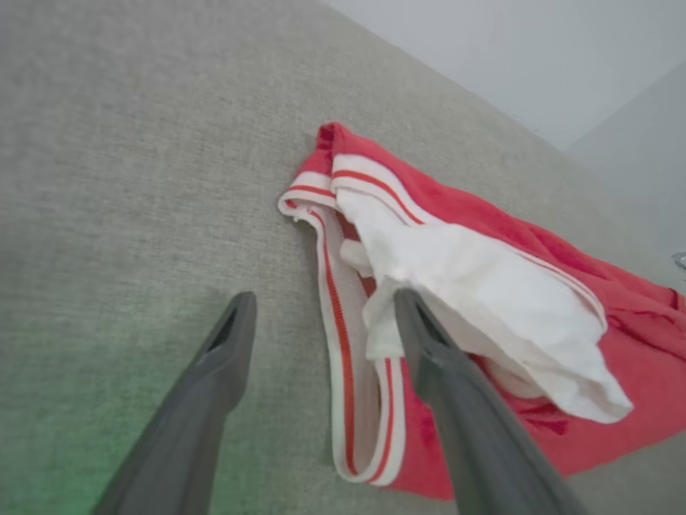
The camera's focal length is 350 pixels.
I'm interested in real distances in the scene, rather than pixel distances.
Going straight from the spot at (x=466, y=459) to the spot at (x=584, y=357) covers 97 mm.
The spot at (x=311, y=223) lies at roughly 148 mm from the camera.
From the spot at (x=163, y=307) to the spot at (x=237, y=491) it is 61 mm.
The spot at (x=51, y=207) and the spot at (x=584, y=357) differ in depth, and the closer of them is the spot at (x=51, y=207).
